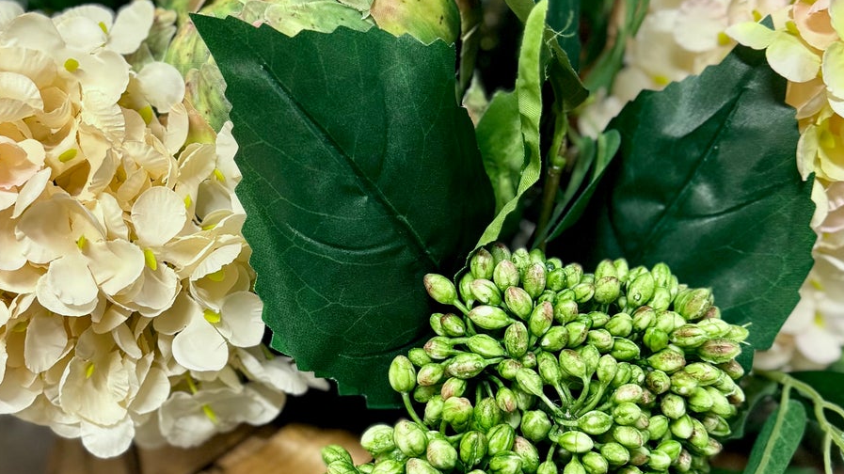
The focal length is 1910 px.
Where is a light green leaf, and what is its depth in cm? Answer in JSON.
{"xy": [517, 128], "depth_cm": 47.8}
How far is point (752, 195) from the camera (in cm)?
48.9
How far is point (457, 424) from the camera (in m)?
0.456
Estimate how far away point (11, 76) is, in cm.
46.6
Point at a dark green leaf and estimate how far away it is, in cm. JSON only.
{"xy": [350, 187], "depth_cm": 46.8}
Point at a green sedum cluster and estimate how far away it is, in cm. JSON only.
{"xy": [542, 445], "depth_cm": 45.7}
